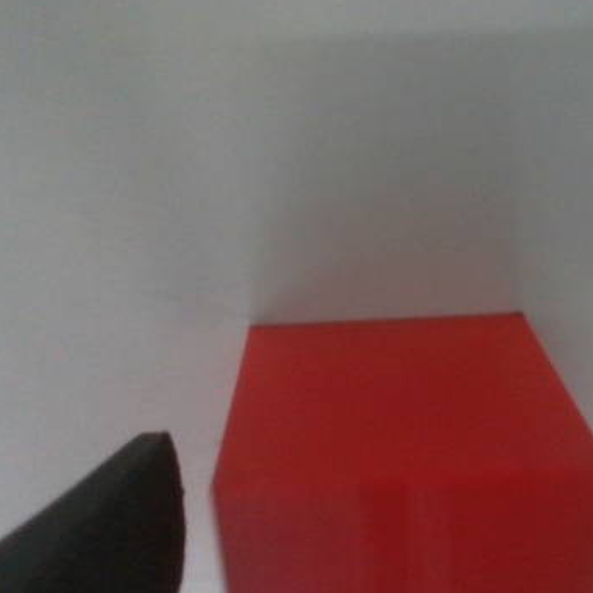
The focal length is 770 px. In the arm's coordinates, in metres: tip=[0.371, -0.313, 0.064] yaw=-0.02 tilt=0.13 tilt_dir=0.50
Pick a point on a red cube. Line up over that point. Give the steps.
Red cube: pixel (413, 467)
Where the gripper would land: (433, 475)
Error right in the image: about -0.004 m
Error up in the image: about 0.008 m
Image right, in the arm's axes = (cos(yaw), sin(yaw)) = (cos(-0.02), sin(-0.02)) = (1.000, -0.020)
Image up, in the arm's axes = (-sin(yaw), cos(yaw)) = (0.020, 1.000)
Move = error right * image right + error up * image up = -0.004 * (1.000, -0.020) + 0.008 * (0.020, 1.000) = (-0.004, 0.008) m
New position = tip + move = (0.371, -0.313) + (-0.004, 0.008) = (0.367, -0.305) m
Length of the move = sqrt((-0.004)^2 + 0.008^2) = 0.009 m
Lined up before moving (within 0.02 m)? 0.009 < 0.02, so yes
